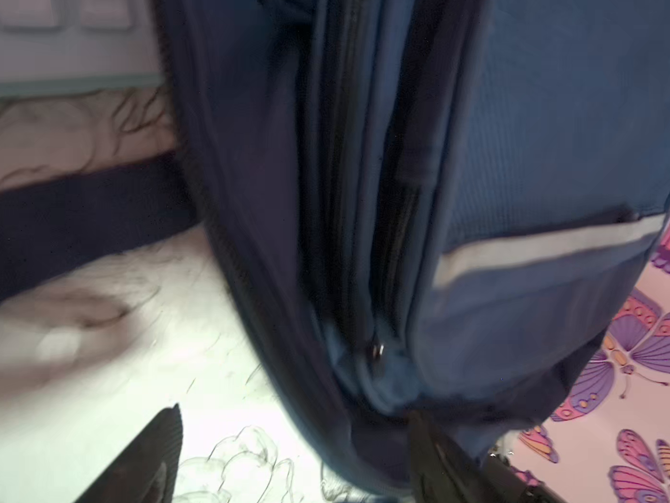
Please report the distance between the lens and the surface at (603, 392). Use inches. Digits only. 24.9
Which is the more faraway one, the surface at (138, 79) or the surface at (633, 483)? surface at (633, 483)
Would you say the surface at (288, 142) is behind the surface at (397, 356), depth-wise, from the camera's view? No
How far from the camera would you say the surface at (137, 35) is? Use inches. Digits only. 2.7
For this image, determine the depth of the surface at (286, 155). Use inches. Digits only. 3.2
Straight-line distance, the surface at (137, 35) to the surface at (397, 356)? Use inches. Digits only. 4.7
